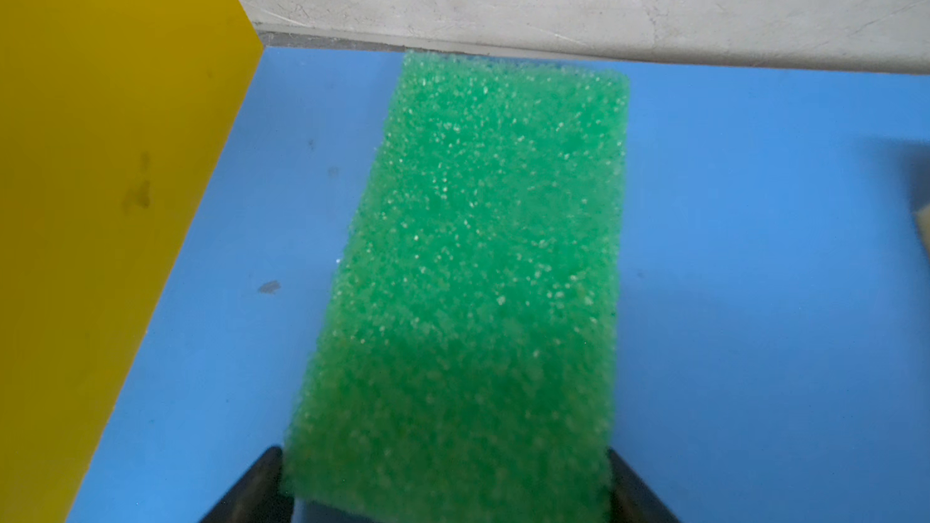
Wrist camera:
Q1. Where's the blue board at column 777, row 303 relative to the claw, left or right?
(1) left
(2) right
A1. 2

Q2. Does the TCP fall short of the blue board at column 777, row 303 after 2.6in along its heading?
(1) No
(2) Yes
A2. 1

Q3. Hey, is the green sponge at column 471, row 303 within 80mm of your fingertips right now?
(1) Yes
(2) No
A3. 1

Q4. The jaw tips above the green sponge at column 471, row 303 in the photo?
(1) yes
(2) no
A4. 2

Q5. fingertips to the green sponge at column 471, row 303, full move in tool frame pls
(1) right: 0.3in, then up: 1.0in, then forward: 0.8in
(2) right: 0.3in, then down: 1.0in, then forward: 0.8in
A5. 1

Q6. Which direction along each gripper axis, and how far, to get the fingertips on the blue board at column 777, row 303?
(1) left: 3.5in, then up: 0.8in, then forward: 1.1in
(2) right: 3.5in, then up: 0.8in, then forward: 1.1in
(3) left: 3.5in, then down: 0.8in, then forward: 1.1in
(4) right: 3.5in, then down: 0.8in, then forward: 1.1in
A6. 2

